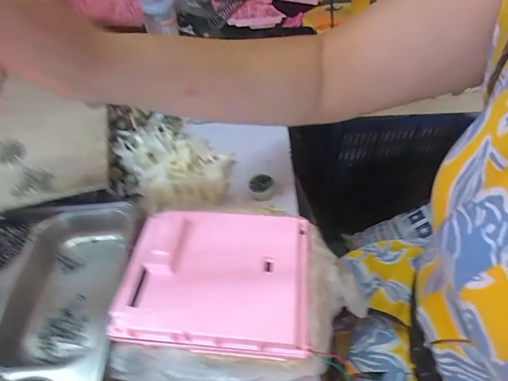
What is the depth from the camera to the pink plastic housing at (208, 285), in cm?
29.3
